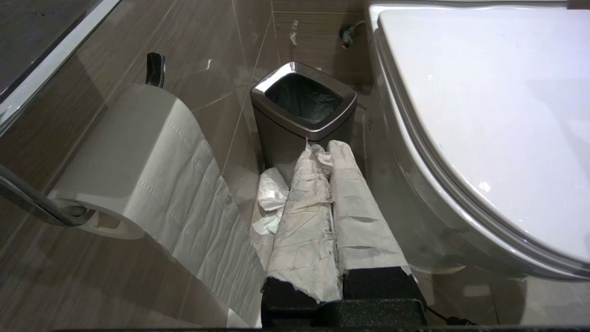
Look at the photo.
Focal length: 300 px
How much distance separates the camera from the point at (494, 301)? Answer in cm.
72 cm.
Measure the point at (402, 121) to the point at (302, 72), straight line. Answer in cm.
36 cm.
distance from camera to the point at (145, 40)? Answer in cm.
33 cm.
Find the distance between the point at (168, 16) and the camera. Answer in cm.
36 cm.
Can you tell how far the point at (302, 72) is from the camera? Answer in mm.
755 mm.
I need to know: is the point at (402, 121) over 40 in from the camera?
No.
